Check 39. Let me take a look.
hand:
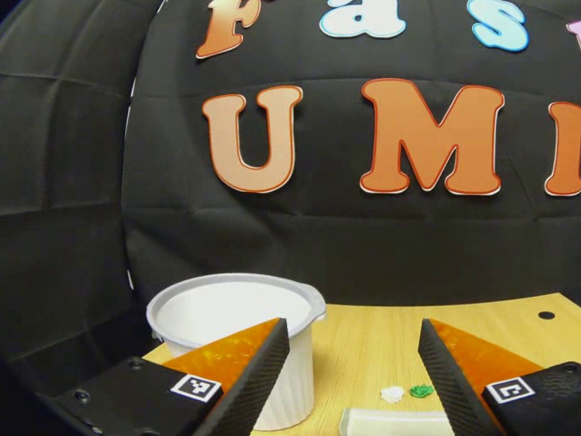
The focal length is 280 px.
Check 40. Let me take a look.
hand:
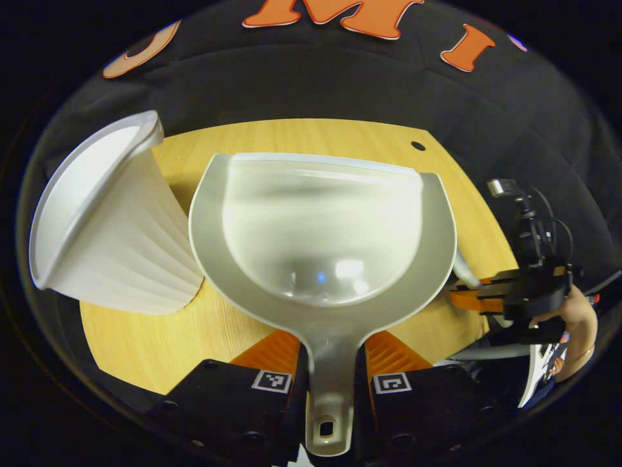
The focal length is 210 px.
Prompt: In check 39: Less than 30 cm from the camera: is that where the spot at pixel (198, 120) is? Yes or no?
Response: No

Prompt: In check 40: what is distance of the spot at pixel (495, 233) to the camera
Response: 33.8 cm

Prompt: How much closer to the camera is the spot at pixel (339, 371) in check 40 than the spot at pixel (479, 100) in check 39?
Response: 38.8 cm

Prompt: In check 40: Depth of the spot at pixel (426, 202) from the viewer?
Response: 15.2 cm

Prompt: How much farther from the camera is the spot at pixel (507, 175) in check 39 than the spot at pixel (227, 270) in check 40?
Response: 35.8 cm

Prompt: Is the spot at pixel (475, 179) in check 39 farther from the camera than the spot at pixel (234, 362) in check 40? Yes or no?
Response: Yes

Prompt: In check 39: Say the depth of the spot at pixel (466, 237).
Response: 55.3 cm

